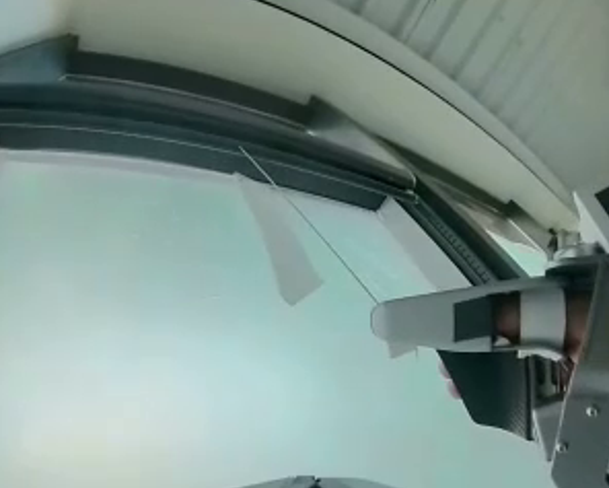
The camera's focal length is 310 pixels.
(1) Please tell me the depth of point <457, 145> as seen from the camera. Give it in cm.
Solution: 162.8 centimetres
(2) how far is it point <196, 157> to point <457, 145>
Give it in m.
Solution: 1.561 metres
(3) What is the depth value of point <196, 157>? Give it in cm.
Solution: 49.9 centimetres
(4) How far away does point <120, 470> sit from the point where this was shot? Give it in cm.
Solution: 14.2 centimetres
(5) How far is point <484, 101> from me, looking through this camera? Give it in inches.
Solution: 72.7 inches
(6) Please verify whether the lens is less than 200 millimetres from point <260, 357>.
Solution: nope
